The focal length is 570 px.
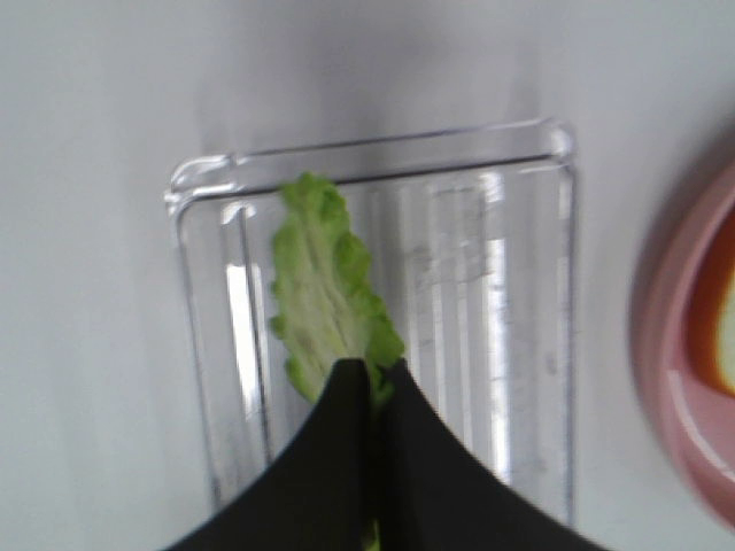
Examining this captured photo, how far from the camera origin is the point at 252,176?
226 mm

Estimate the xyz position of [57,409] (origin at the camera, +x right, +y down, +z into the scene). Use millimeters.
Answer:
(-125, 65, 233)

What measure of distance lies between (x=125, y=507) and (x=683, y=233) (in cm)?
26.3

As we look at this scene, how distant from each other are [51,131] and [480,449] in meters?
0.225

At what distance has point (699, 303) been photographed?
0.250 metres

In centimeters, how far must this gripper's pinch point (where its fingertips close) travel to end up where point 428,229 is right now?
12.9

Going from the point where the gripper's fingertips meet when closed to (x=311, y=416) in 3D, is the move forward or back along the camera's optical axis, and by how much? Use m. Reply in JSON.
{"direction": "back", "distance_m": 0.028}

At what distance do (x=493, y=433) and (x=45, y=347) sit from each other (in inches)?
7.71

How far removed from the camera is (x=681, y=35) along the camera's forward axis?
9.24 inches

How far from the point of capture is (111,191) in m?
0.220

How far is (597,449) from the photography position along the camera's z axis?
27.7 cm

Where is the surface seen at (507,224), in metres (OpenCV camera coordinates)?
(0.061, -0.011, 0.243)

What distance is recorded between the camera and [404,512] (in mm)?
67

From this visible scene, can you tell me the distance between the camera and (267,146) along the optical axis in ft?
0.735

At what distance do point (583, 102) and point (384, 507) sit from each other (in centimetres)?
19.8

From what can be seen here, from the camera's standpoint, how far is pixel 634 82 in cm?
23.7

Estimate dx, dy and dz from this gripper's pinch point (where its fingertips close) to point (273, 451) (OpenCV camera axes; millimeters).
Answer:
(-40, 57, 129)

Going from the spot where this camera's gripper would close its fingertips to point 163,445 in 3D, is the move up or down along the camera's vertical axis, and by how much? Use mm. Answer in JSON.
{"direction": "down", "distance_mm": 51}

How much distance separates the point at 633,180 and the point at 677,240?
31 millimetres

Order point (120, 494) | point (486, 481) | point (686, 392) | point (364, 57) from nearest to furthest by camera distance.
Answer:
point (486, 481), point (364, 57), point (120, 494), point (686, 392)

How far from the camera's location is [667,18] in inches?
9.14

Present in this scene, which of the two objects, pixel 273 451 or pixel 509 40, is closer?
pixel 509 40

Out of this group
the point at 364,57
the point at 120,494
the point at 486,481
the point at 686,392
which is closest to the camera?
the point at 486,481

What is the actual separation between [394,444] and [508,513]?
0.022m

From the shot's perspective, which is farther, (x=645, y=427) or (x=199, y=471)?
(x=645, y=427)

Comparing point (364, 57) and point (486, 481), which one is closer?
point (486, 481)

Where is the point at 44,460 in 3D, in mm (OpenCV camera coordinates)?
(-132, 87, 236)
